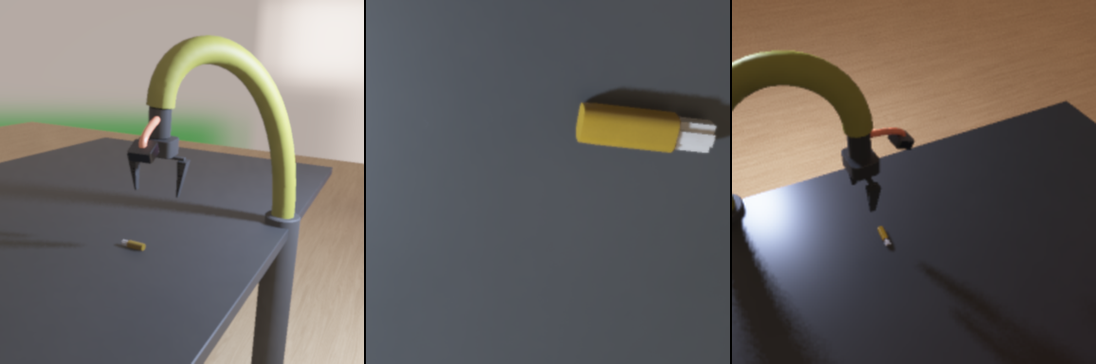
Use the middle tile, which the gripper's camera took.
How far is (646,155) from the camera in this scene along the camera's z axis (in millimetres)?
241

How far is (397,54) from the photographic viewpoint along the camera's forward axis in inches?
8.47

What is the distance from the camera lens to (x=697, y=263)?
265mm

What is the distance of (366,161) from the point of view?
233 mm

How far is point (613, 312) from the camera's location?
274mm

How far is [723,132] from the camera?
0.783ft

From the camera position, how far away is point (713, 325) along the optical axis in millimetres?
282

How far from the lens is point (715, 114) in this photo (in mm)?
235

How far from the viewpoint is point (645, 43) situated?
0.22 meters
